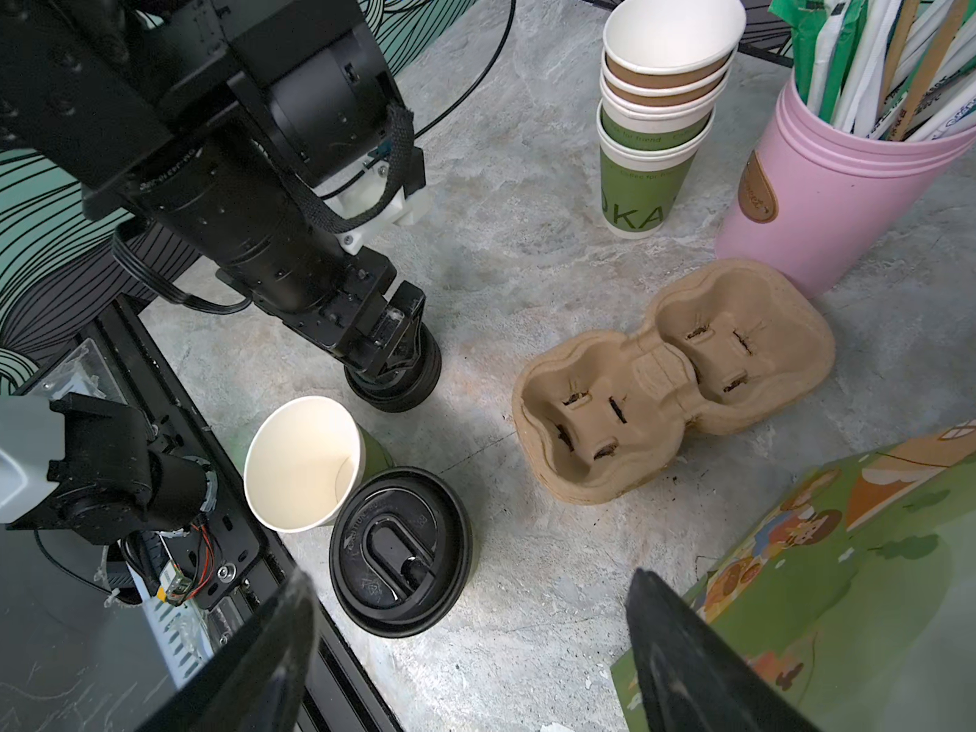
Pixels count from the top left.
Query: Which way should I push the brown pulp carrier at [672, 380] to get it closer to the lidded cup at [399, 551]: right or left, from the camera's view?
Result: Left.
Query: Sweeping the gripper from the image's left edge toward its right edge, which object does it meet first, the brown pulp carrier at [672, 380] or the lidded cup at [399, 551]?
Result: The lidded cup.
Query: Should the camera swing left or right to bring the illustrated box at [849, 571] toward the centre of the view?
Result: Right.
